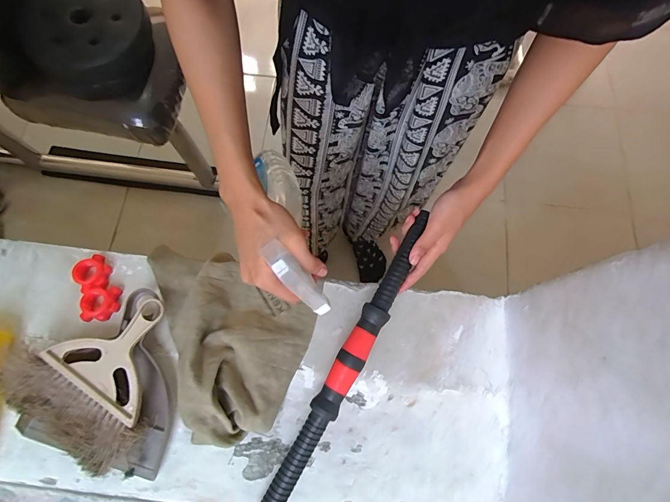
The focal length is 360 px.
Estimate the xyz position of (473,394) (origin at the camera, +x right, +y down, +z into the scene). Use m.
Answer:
(0.165, 0.171, 0.434)

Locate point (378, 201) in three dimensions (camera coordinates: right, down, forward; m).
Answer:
(0.096, -0.110, 0.809)

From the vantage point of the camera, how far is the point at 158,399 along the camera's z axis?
16.51 inches

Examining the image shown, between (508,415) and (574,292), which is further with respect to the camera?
(508,415)

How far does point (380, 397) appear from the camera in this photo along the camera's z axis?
1.423 feet

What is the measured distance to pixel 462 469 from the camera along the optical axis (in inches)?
16.32

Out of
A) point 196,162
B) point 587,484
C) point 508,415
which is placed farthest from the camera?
point 196,162

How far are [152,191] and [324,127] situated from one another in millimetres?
785

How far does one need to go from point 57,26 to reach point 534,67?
0.67m

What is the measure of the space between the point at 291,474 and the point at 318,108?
46.6 cm

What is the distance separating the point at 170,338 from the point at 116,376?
66mm

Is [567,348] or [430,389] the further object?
[430,389]

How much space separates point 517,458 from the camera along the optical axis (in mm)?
399

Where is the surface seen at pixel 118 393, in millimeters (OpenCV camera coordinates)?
(-240, 158, 402)

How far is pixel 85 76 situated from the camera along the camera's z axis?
0.56 meters

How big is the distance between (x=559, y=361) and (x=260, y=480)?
13.37 inches

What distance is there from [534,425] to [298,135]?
49.2 centimetres

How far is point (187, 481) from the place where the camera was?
40.5cm

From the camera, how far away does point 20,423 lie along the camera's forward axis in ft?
1.33

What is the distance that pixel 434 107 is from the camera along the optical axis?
50.1 centimetres

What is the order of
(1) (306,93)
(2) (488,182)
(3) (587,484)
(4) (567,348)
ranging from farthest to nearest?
(1) (306,93)
(2) (488,182)
(4) (567,348)
(3) (587,484)

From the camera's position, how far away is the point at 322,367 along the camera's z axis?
443mm

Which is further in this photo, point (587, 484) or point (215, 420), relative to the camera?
point (215, 420)
